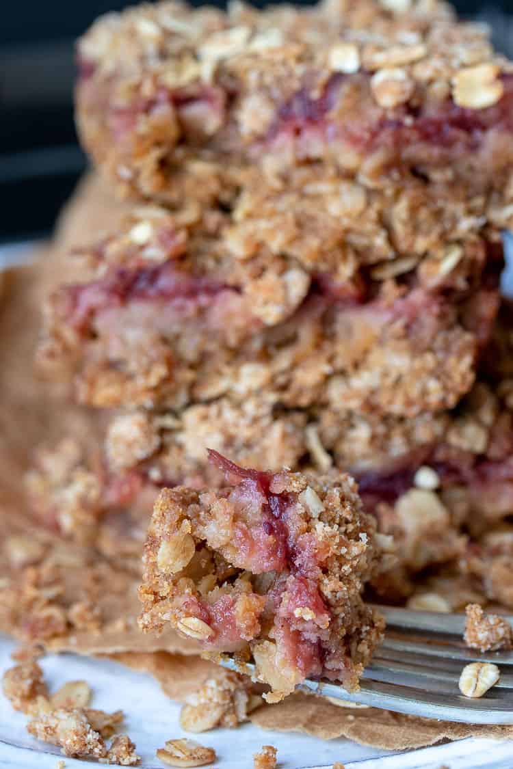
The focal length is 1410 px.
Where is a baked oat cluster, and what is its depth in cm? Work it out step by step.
Pixel: (266, 574)
Endpoints: (150, 521), (382, 625)
Span in pixels = √((382 − 150)² + (625 − 521)²) = 254 px
True span ≈ 2.8 cm
Depth = focal length × true span / span in pixels = 1410 × 2.8 / 254 = 15.5 cm
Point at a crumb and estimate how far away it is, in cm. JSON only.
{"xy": [219, 703], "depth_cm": 17.0}
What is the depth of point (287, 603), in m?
0.156
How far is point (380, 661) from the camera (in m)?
0.169
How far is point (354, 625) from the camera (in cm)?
16.3
